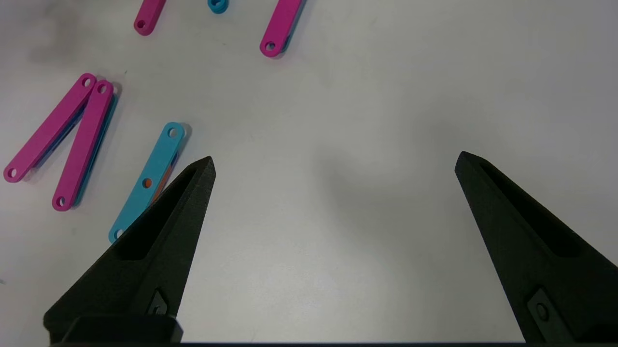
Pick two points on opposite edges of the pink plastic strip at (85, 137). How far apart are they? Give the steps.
Actual size ≈ 12.8 cm
Endpoints: (60, 210), (106, 81)
Size in pixels = √((106 - 60)² + (210 - 81)²) = 137 px
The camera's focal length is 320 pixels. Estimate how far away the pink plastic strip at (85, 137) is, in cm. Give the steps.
Depth = focal length · actual size / size in pixels = 320 · 12.8 / 137 = 29.9 cm
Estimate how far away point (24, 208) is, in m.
0.304
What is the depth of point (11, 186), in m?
0.310
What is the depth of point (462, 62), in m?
0.263
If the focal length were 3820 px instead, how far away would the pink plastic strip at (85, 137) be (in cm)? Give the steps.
Depth = focal length · actual size / size in pixels = 3820 · 12.8 / 137 = 356.9 cm
